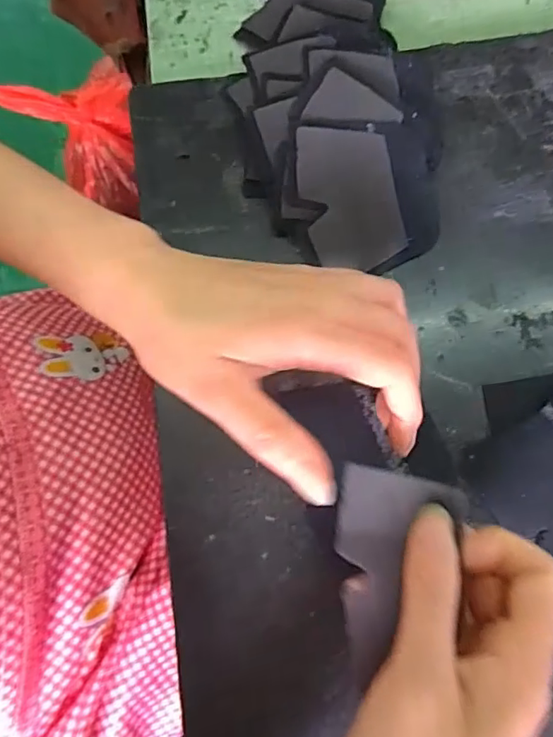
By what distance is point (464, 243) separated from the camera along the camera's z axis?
301 millimetres

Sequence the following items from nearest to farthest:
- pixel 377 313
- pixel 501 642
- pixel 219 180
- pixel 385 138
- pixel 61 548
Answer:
pixel 501 642
pixel 377 313
pixel 385 138
pixel 219 180
pixel 61 548

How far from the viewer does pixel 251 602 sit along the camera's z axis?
0.30 metres

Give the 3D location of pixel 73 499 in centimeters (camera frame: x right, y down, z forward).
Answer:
(-12.1, 7.7, 36.9)

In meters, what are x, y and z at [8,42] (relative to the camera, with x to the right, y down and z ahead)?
(-0.680, -0.843, 1.379)

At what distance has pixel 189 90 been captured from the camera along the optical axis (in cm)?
33.2

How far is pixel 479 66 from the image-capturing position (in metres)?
0.31

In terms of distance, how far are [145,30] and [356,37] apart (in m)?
0.16

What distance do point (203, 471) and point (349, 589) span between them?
0.10 metres

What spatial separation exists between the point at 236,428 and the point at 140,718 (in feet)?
0.97

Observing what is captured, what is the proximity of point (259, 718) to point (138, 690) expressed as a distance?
134 mm

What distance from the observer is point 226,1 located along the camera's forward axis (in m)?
0.36

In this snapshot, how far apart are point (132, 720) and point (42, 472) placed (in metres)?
0.18

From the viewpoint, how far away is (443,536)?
0.699 ft

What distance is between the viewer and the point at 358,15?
1.050ft

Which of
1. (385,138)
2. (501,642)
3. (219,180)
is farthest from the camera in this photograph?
(219,180)

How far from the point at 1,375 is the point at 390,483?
272 mm

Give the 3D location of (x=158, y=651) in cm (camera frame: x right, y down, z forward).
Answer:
(-7.3, 18.2, 40.2)

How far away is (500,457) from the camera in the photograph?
11.21 inches

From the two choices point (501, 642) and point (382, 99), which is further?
point (382, 99)

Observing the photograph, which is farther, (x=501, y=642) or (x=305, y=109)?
(x=305, y=109)

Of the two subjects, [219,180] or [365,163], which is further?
[219,180]

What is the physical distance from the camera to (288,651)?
0.979 ft
